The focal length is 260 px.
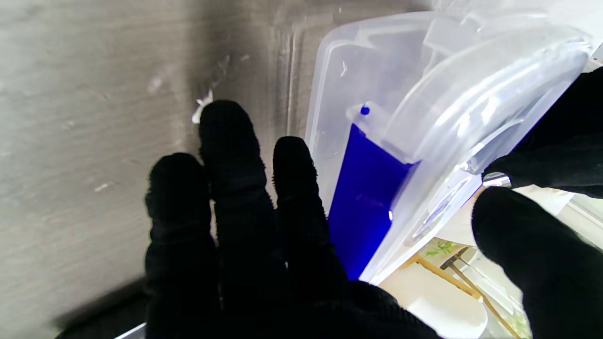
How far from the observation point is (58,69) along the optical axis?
0.083 m

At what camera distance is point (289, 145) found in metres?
0.116

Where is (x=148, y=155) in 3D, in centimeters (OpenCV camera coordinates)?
(-7.5, -0.5, 12.0)

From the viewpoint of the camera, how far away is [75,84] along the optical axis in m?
0.088

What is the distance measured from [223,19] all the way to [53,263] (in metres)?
0.150

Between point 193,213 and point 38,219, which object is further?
point 38,219

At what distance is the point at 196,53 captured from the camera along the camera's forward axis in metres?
0.102

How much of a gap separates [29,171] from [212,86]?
77 mm

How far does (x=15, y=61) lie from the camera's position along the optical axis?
2.99 inches

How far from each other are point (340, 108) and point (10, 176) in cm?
16.0

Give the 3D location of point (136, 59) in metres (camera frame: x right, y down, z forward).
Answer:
(-0.062, -0.039, 0.093)

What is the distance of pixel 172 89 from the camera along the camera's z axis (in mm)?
107

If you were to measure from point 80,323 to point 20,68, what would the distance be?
18.0cm

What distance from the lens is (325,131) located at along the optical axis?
7.04 inches

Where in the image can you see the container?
(424, 94)

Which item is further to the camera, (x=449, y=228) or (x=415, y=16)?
(x=449, y=228)

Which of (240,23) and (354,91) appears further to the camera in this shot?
(354,91)

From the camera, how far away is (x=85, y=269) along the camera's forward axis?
0.146 metres
